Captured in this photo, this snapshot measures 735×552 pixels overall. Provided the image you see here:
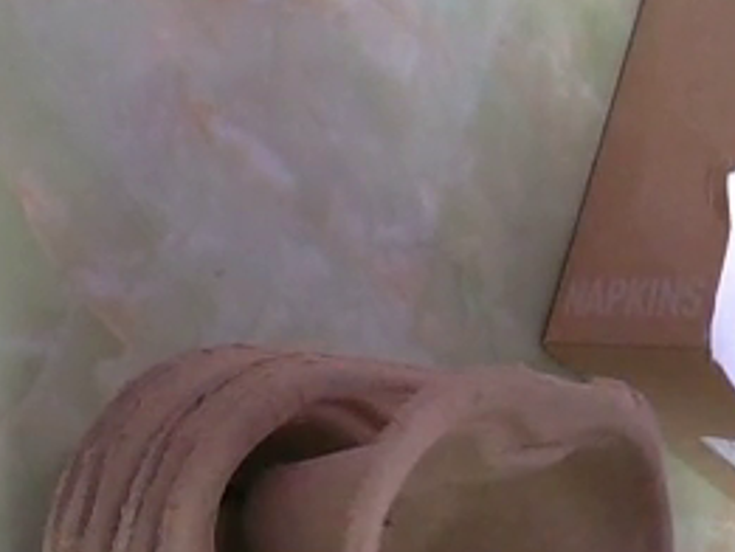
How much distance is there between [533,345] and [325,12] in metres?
0.131

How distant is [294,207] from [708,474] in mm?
236

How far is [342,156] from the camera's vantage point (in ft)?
0.993

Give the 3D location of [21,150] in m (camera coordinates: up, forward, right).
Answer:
(0.026, 0.235, -0.073)

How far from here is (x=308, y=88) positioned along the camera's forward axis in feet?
0.966

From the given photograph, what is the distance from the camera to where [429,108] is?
328 millimetres

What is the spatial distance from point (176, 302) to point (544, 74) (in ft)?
0.537

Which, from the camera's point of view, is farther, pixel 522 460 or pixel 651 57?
pixel 651 57

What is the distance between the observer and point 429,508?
215mm

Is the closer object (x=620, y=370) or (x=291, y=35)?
(x=291, y=35)

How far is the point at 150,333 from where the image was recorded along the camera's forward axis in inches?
10.12

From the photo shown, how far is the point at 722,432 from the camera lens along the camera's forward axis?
373mm

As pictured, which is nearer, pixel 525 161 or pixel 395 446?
pixel 395 446

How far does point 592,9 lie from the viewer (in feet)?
1.272

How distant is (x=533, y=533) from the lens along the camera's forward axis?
217 mm

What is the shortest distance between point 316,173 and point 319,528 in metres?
0.141

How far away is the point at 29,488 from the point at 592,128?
23.6 centimetres

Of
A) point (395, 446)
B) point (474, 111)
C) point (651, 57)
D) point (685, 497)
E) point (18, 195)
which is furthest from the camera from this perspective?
point (685, 497)

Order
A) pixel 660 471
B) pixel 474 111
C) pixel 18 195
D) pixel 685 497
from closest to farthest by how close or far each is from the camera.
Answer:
pixel 660 471, pixel 18 195, pixel 474 111, pixel 685 497

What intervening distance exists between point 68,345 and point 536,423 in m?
0.110

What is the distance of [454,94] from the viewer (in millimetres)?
337

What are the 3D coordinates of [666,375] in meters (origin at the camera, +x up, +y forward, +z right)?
(-0.032, 0.352, 0.094)

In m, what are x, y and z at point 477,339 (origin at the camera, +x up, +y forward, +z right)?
(-0.020, 0.345, 0.034)
